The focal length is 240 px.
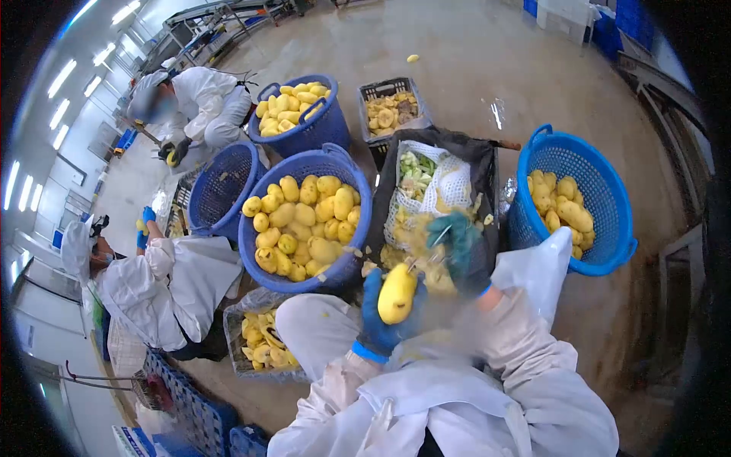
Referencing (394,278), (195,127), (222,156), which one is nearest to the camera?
(394,278)

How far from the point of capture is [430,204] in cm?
68.0

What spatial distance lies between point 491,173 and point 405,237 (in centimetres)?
33.6

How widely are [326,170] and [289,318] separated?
1.667ft

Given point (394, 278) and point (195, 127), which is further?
point (195, 127)

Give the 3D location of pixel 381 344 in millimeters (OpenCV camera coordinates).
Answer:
(26, 180, 351)

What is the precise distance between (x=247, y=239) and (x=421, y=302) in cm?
58.4

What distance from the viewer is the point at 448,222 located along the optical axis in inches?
13.80

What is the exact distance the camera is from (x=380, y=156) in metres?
0.930

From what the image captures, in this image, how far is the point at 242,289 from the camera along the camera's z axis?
1.085 m

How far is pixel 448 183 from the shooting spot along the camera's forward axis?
664 mm

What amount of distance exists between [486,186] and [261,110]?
1.014 meters

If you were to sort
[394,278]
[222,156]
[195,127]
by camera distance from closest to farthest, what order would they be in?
[394,278] < [195,127] < [222,156]

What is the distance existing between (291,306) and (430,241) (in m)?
0.317

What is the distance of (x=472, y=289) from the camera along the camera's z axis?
326 mm

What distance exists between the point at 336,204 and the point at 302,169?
0.588 feet

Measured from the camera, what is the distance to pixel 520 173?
20.66 inches

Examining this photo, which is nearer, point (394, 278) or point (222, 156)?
point (394, 278)

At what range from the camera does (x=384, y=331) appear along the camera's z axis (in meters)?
0.359

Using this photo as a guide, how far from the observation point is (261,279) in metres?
0.635

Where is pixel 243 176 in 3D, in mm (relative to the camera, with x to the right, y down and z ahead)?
(-658, -306, 1114)

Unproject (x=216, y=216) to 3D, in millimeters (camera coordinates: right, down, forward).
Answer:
(-774, -89, 1040)
